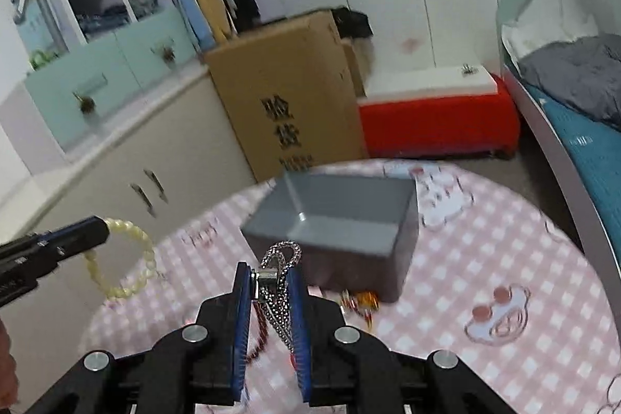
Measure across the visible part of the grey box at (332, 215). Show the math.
True size ~ 11.2 cm
Edge pixels: (318, 286), (341, 172)
Size in the image = sqrt((341 - 318)**2 + (286 - 172)**2) = 116 px
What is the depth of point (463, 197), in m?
0.303
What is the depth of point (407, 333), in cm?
22.3
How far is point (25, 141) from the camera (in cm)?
84.1
